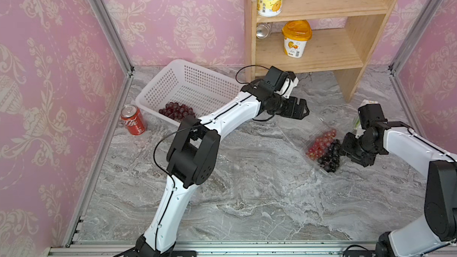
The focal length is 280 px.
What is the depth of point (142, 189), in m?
0.894
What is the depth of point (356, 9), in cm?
78.0
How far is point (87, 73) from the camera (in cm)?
96.9
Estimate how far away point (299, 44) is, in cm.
91.0
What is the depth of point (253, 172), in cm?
93.0
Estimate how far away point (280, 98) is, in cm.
84.8
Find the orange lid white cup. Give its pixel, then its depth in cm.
(296, 33), 89.5 cm
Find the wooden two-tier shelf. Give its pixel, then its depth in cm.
(333, 25), 110.0 cm
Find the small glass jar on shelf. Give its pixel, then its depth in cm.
(263, 29), 96.5 cm
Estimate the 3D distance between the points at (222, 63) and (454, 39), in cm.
87.0
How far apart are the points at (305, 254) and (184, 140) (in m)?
0.502
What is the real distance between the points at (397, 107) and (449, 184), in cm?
70.3
